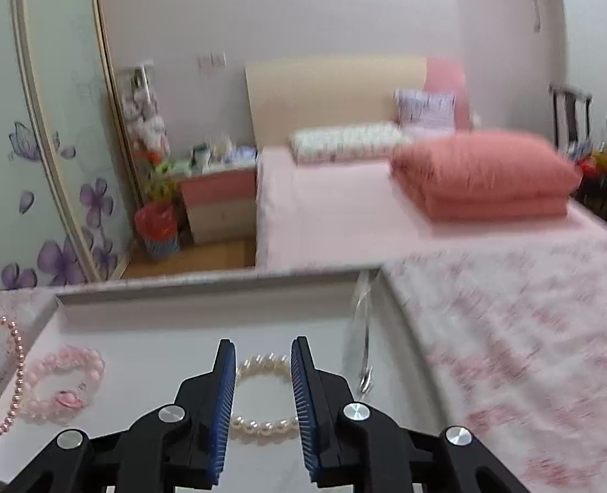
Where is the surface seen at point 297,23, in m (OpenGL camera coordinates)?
(0.004, 1.393, -1.783)

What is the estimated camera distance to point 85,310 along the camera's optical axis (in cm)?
28.0

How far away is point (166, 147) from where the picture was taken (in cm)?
192.3

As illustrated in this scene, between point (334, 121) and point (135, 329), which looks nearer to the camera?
point (135, 329)

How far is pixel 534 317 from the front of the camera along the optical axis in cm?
25.1

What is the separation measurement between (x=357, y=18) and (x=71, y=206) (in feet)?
6.54

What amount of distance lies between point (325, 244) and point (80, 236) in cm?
119.0

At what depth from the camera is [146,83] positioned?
168.2 cm

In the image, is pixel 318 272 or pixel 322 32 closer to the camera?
pixel 318 272

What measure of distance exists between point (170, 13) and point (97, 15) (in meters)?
0.50

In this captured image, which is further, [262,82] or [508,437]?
[262,82]

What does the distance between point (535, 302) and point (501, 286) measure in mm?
41

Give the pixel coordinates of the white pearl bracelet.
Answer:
[264,401]

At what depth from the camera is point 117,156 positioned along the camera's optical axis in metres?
1.89

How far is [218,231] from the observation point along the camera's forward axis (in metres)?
1.98

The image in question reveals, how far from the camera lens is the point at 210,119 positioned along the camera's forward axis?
6.572 ft

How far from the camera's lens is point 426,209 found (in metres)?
1.14

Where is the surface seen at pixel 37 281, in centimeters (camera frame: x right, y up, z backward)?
(-108.0, -13.2, -106.2)
